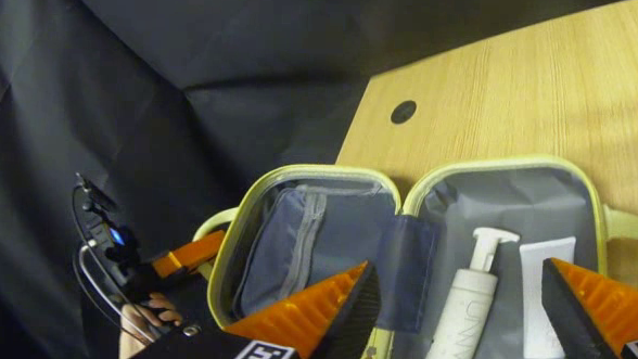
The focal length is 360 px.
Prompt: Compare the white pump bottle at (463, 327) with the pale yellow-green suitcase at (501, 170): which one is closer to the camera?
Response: the white pump bottle

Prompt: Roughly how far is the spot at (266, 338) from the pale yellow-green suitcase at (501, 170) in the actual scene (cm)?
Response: ~29.4 cm

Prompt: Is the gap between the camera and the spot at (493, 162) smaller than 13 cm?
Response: no

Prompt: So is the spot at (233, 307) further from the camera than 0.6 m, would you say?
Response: no

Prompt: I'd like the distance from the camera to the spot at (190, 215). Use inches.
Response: ~36.6 in

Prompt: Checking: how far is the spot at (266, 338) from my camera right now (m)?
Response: ~0.103 m

